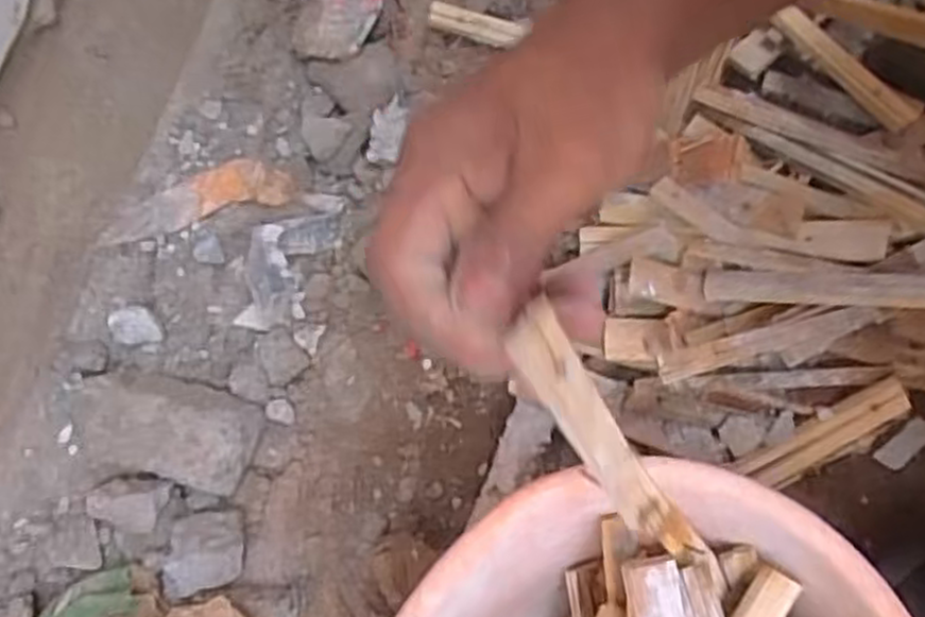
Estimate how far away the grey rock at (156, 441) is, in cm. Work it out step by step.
Edges: (71, 417), (257, 442)
Physical span: about 13.7 cm
Span in the image = sqrt((257 - 71)^2 + (442 - 417)^2) = 188 px
Focal length: about 800 px
Depth = focal length * physical span / span in the image = 800 * 13.7 / 188 = 58.3 cm
